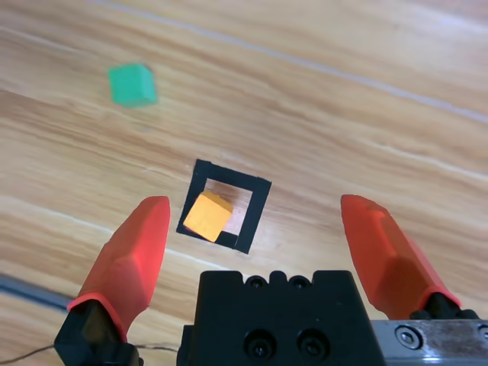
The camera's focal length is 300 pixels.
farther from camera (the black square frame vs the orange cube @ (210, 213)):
The black square frame.
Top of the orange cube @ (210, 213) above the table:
8.1 cm.
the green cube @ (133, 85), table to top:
4.0 cm.
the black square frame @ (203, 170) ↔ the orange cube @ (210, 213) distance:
9.4 cm.
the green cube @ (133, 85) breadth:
5.2 cm.
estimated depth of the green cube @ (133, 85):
34.5 cm.
